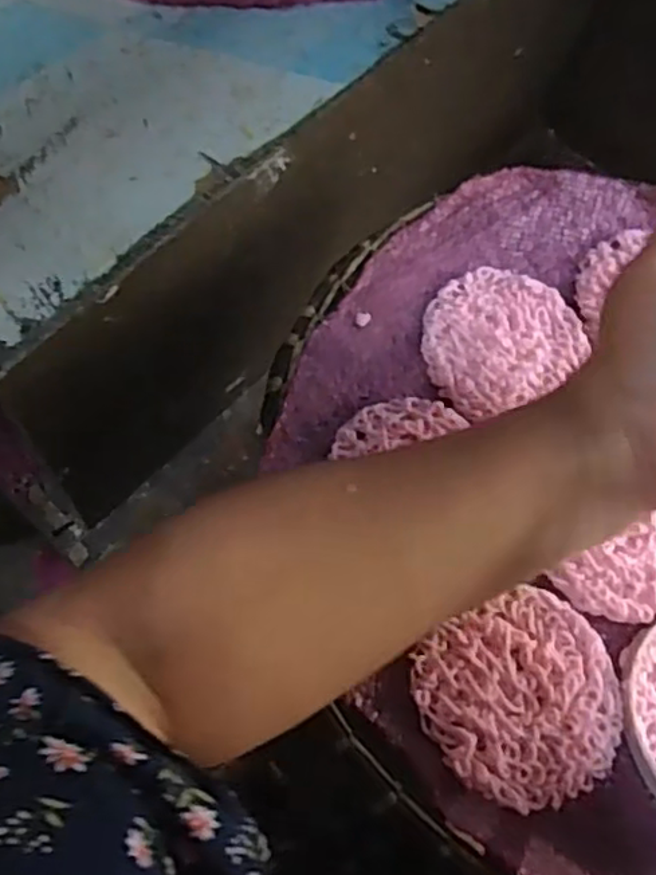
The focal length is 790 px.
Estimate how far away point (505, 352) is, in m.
0.365
